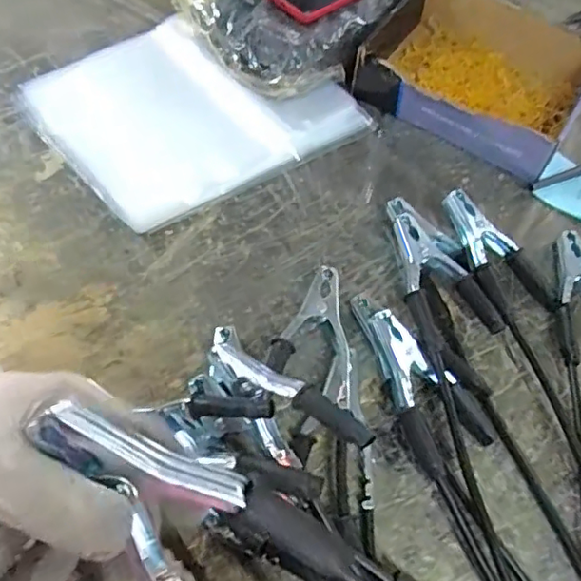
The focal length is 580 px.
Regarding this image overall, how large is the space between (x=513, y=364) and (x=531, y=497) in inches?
4.80

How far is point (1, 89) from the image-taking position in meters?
0.70

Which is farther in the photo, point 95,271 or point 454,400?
point 95,271

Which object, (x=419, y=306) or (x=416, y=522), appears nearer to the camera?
(x=416, y=522)

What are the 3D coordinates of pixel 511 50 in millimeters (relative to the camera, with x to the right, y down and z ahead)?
(282, -307, 728)

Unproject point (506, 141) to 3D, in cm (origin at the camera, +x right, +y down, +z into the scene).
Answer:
(23.4, -16.2, 61.8)

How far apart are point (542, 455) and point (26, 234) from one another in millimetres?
545

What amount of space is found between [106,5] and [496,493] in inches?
29.71

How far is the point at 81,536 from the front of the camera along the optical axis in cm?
21.7

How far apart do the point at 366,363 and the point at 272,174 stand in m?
0.24

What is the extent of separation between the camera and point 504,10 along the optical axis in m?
0.71

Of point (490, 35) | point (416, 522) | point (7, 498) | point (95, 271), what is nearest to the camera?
point (7, 498)

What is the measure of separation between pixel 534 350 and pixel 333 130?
0.33 meters

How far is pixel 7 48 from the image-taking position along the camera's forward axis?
0.73 meters

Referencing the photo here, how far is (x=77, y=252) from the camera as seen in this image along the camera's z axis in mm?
596

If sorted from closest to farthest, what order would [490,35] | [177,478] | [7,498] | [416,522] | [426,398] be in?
[7,498], [177,478], [416,522], [426,398], [490,35]

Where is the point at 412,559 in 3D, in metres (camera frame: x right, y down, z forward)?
(0.098, 0.217, 0.463)

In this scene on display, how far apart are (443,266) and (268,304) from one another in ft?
0.58

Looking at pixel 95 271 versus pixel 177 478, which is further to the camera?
pixel 95 271

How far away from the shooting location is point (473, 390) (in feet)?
1.71

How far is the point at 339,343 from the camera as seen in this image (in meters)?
0.52

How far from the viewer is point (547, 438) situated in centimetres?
51.5

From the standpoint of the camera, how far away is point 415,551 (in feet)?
1.53
